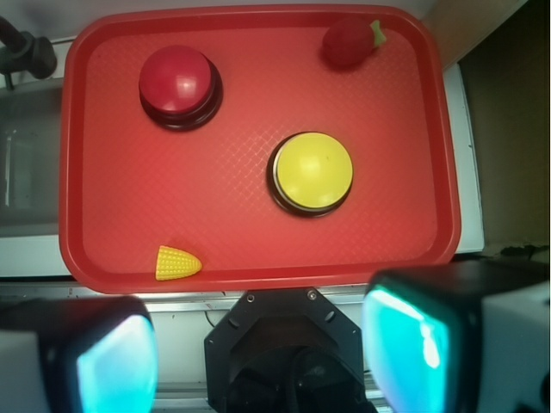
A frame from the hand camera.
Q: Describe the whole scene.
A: A red tray seen from above holds a red push button, a yellow push button, a piece of yellow toy corn and a red toy shaped like a fruit or vegetable with a green end. Dark gripper parts with glowing blue-green pads show along the bottom of the view.
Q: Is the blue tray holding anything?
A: Yes, but the tray is red.
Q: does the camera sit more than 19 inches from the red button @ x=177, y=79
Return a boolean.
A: False
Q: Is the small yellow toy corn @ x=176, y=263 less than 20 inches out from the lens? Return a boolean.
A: True
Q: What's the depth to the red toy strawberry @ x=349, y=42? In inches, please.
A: 11.3
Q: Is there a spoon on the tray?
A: No, there is no spoon.
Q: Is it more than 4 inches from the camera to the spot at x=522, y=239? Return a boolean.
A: True
